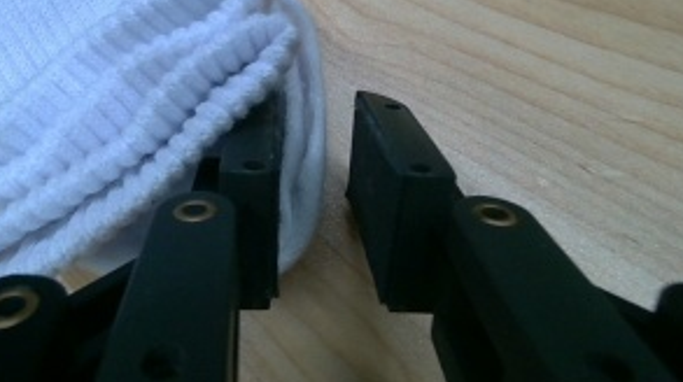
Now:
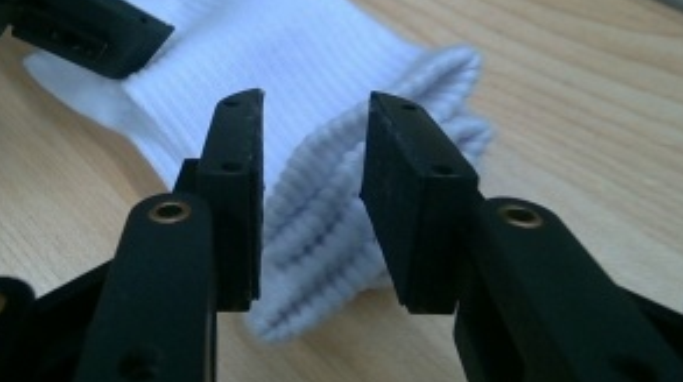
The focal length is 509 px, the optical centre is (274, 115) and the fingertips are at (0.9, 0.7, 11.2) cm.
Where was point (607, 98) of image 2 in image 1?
[558, 61]
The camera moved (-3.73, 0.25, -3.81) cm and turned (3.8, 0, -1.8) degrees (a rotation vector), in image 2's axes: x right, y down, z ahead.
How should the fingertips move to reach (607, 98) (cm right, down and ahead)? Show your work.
In image 1: (558, 61)
Lens distortion: small
Corrected for the turn = (558, 61) rotated by (-3.8, 0, 1.8) degrees = (558, 104)
Parallax in x = 558 - 607 = -49 px
Pixels from centre = 558 - 274 = 284 px
Depth = (focal length * move right - pixels from centre * move ahead) / parallax = (509 * (-3.73) - 284 * (-3.81)) / (-49) = (-1898.57 - (-1082.04)) / (-49) = -816.53 / (-49) = 16.7 cm
Right of the camera = (x - centre x) * depth / focal length = (607 - 274) * 16.7 / 509 = 10.9 cm
Down from the camera = (y - centre y) * depth / focal length = (98 - 115) * 16.7 / 509 = -0.6 cm
Offset = (right, down, depth) - fingertips = (10.9, -0.6, 16.7) - (0.9, 0.7, 11.2) = (10.0, -1.3, 5.5) cm
Would closing now pinch that exact spot? no
